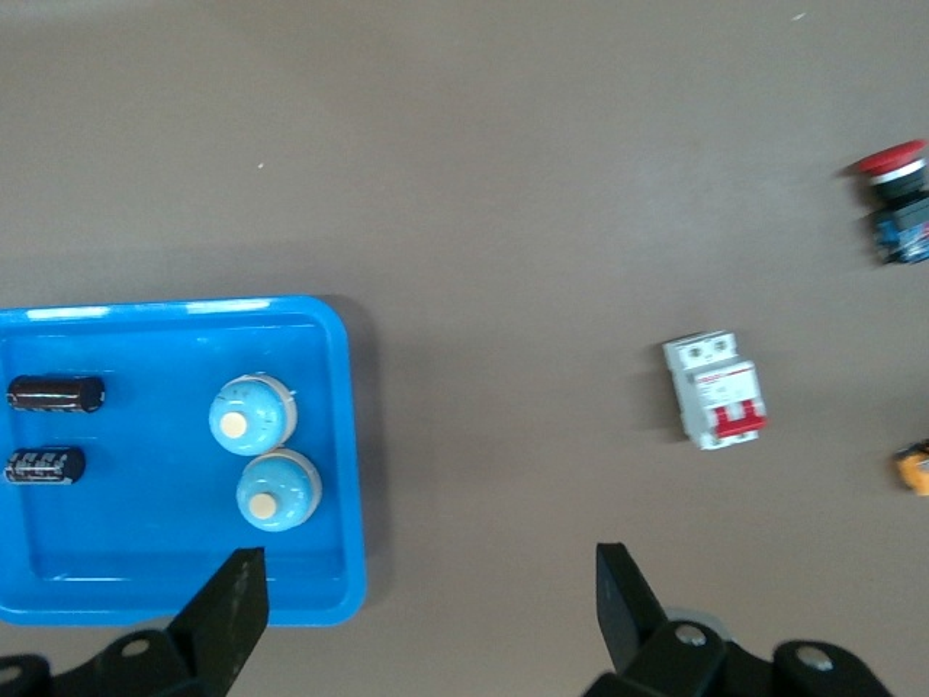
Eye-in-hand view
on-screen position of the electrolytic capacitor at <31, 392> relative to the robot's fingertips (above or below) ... Above.
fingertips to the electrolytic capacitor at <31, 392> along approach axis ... 281 millimetres.
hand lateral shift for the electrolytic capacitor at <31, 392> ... Left by 333 millimetres.
